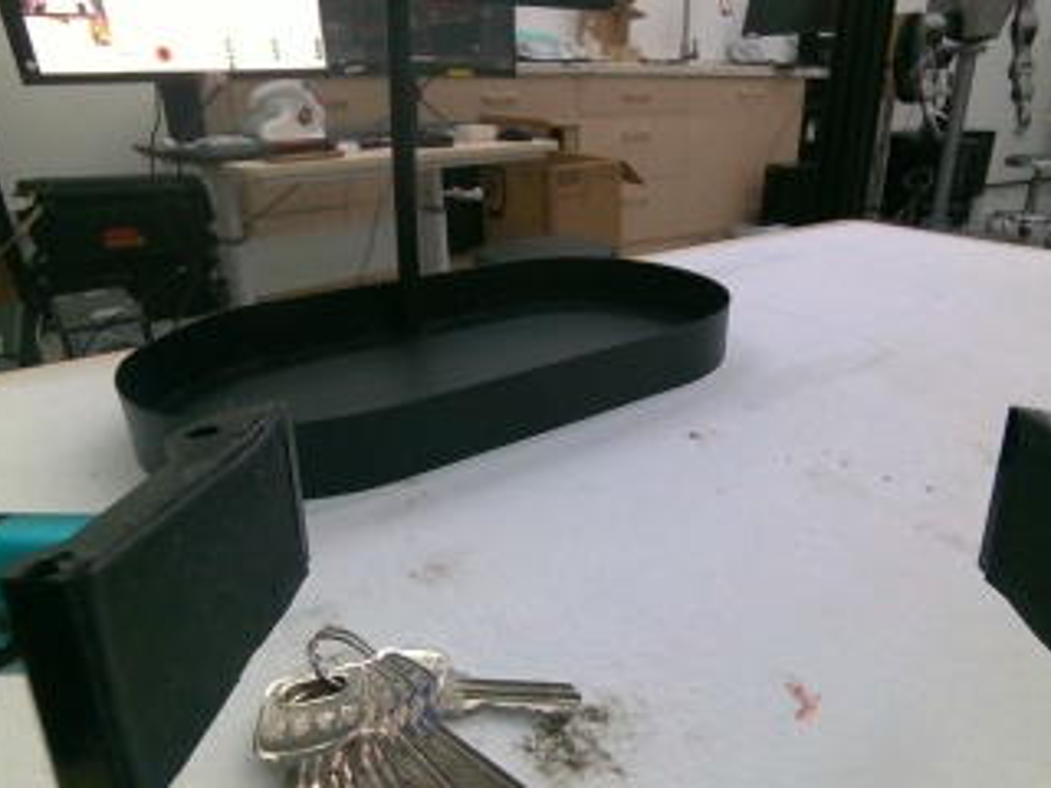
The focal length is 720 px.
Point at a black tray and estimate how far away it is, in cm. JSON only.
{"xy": [550, 339], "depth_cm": 40.1}
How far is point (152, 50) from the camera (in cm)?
145.7
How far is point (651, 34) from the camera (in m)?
3.116
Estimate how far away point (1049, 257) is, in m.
0.622
